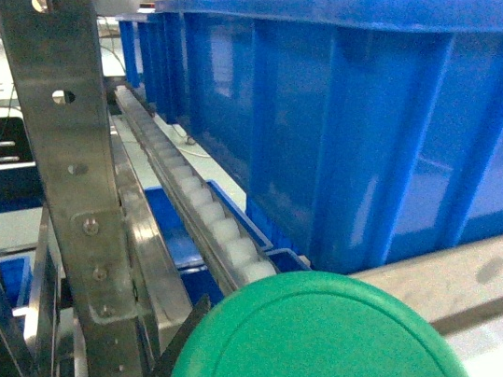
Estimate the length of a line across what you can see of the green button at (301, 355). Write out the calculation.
Actual span ≈ 5.1 cm
Endpoints: (179, 355), (455, 355)
Apparent span = 455 − 179 = 276 px
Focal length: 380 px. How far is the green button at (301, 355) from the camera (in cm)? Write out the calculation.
Depth = focal length × actual span / apparent span = 380 × 5.1 / 276 = 7.0 cm
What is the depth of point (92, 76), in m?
0.227
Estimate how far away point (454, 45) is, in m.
0.176
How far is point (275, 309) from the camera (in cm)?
7.3
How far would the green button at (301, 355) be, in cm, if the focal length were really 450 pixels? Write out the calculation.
Depth = focal length × actual span / apparent span = 450 × 5.1 / 276 = 8.3 cm
